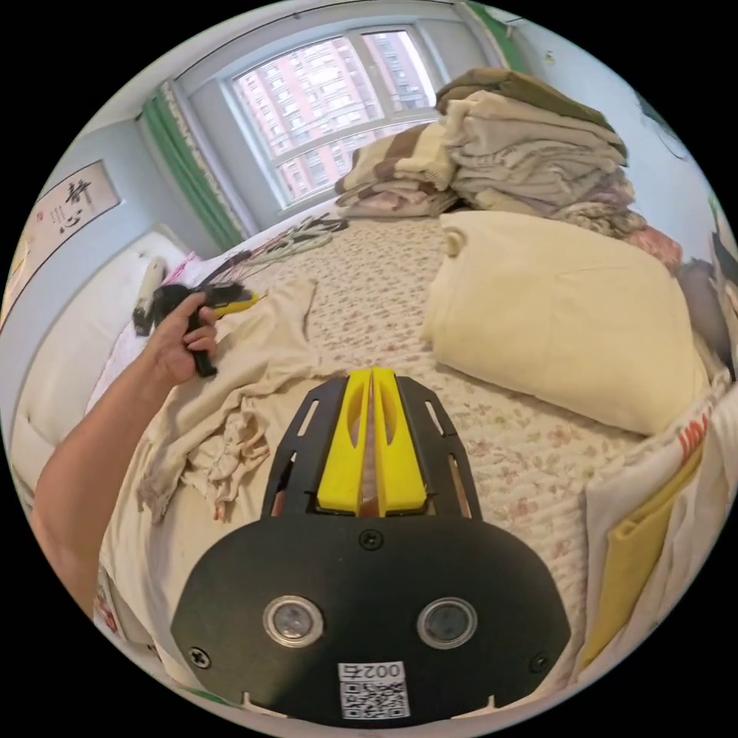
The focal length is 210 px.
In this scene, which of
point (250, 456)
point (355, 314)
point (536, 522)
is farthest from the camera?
point (355, 314)

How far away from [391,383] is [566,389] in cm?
12.8

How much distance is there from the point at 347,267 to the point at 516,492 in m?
0.437

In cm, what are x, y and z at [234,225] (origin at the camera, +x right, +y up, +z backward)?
(-137.2, 147.3, -158.1)

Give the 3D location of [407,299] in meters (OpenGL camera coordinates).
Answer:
(0.048, 0.099, -0.275)

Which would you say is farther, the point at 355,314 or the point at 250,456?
the point at 355,314

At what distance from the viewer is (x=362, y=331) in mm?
265

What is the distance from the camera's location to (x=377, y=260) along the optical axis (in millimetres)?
376

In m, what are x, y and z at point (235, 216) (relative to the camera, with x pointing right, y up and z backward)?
(-1.316, 1.517, -1.499)

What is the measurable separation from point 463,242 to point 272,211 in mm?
2430

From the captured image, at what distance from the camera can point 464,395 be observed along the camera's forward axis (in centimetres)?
17.2

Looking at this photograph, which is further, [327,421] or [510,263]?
[510,263]

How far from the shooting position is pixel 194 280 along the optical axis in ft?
3.379

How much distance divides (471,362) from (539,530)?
0.136m

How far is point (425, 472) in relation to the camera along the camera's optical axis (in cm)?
6.6

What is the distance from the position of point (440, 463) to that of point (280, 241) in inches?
35.32

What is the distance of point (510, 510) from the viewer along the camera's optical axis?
0.358 ft

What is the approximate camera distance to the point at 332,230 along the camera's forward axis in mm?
559

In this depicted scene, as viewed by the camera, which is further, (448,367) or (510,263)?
(448,367)

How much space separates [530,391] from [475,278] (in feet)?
0.330

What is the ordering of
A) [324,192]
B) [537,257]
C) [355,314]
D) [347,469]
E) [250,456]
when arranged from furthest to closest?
[324,192] → [355,314] → [250,456] → [537,257] → [347,469]

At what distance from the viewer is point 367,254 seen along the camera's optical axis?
41.1 centimetres

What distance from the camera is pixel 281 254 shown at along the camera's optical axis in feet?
2.002
